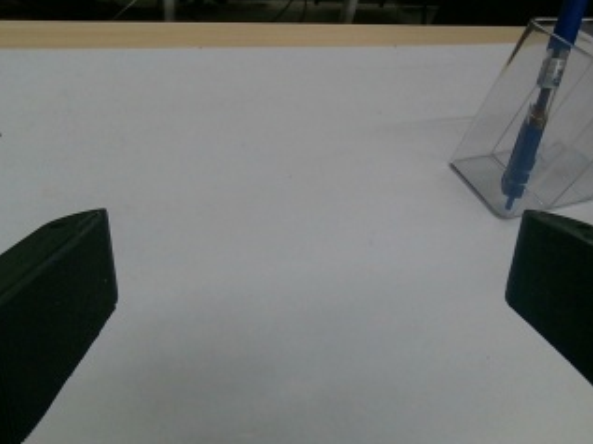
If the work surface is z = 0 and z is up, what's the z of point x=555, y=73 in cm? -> 9.0 centimeters
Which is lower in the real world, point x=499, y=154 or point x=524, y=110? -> point x=499, y=154
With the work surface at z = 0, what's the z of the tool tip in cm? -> 9.0 centimeters
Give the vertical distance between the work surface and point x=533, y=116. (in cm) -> 6.5 centimeters
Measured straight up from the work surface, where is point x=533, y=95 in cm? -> 7.5 centimeters
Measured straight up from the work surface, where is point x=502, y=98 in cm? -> 6.3 centimeters
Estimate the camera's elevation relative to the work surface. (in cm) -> 17.2 centimeters
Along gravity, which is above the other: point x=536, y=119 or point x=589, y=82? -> point x=589, y=82
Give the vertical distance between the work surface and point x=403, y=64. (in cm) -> 0.0 centimeters
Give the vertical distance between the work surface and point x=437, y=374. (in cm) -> 0.0 centimeters
